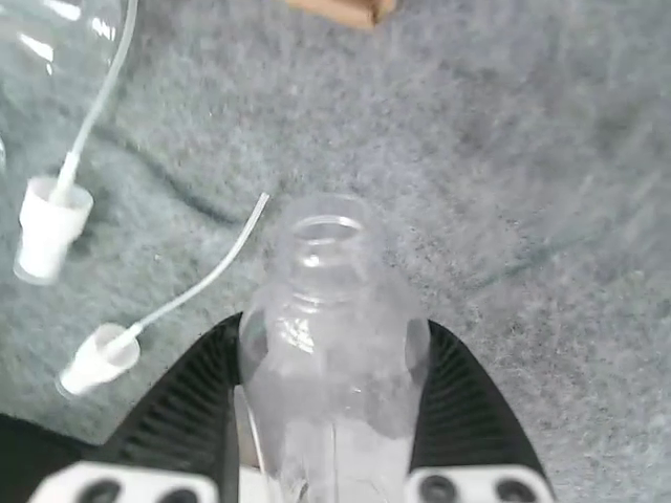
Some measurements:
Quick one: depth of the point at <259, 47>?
17.1 cm

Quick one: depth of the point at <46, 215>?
18.3 cm

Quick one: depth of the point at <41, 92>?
18.0 cm

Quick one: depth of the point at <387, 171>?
19.1 cm

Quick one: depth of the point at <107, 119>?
18.5 cm

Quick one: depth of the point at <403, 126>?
18.2 cm

